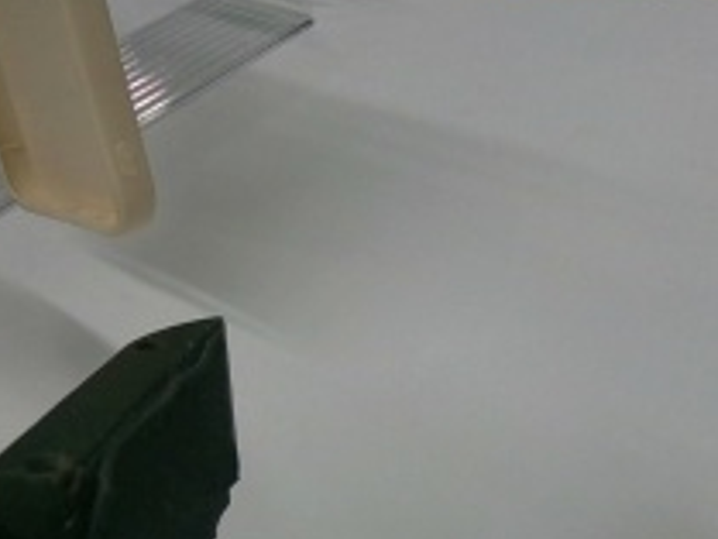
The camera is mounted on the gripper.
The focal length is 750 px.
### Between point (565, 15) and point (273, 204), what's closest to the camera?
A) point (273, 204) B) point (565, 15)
A

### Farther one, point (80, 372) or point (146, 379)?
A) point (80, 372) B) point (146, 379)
A

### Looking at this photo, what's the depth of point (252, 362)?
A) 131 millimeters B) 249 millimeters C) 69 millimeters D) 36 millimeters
B

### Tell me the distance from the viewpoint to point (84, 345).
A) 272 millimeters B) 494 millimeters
A

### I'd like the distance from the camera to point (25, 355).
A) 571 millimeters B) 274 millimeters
B

